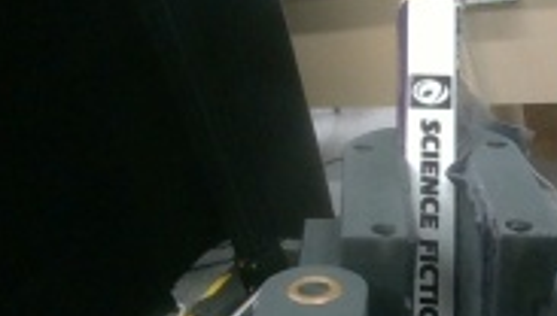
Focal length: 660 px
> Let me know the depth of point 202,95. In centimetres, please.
148.9 centimetres
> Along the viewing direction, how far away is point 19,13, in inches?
50.2 inches
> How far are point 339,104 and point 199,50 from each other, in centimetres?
53.9 centimetres
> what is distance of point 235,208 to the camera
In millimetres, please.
1597 millimetres
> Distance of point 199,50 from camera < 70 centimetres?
no
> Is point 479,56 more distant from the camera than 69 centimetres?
yes
